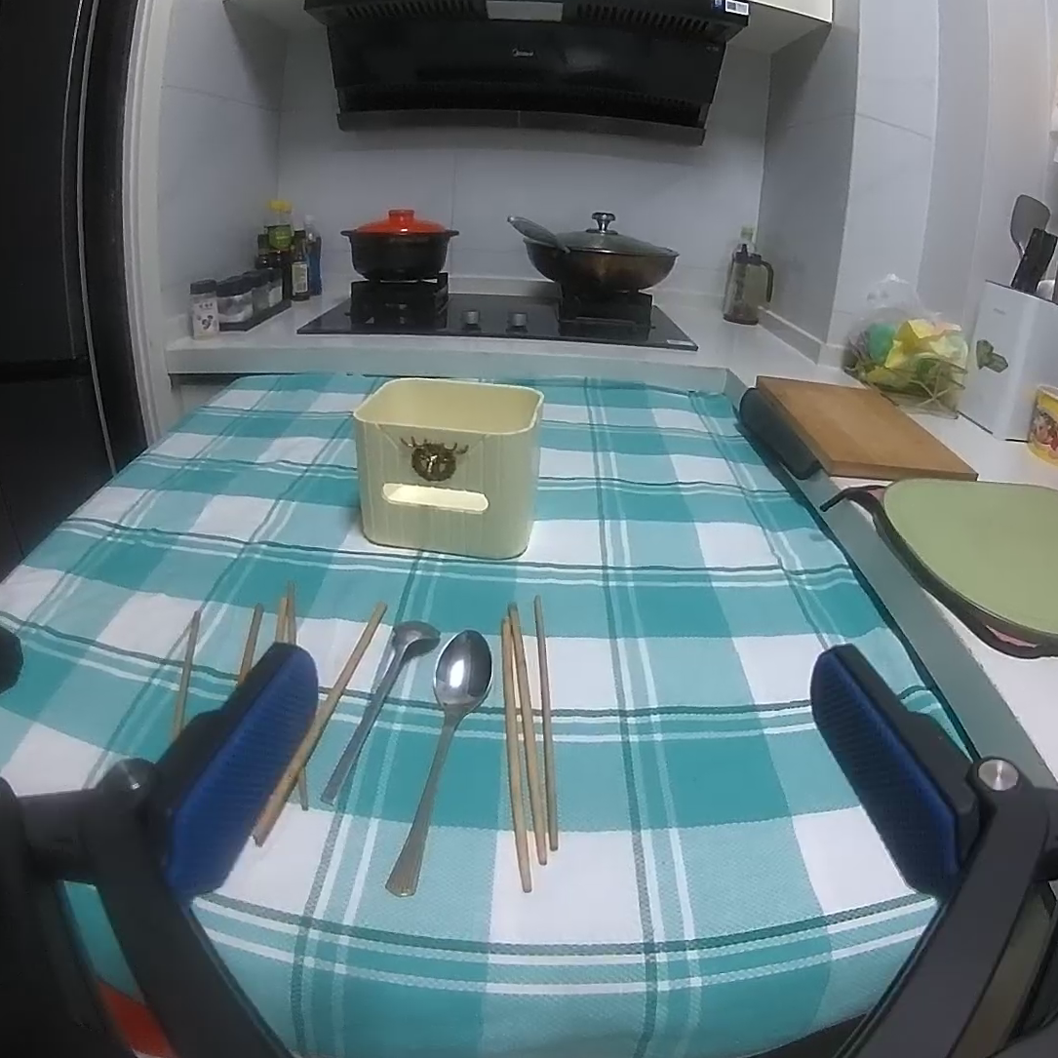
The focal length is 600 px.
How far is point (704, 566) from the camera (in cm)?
54.8
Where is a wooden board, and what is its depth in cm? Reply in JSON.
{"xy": [855, 430], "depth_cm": 69.1}
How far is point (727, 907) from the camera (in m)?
0.247
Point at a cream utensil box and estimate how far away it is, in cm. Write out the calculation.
Position in the image: (444, 451)
Edges: (357, 459), (538, 475)
Apparent size = √((538 - 357)² + (475 - 459)²) = 182 px
Physical size ≈ 16.2 cm
Distance from the camera = focal length × physical size / apparent size = 600 × 16.2 / 182 = 53.4 cm
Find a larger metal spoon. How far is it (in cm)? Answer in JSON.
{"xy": [465, 658], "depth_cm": 39.3}
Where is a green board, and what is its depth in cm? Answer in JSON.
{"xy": [1035, 558], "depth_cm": 44.0}
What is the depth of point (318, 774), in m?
0.309
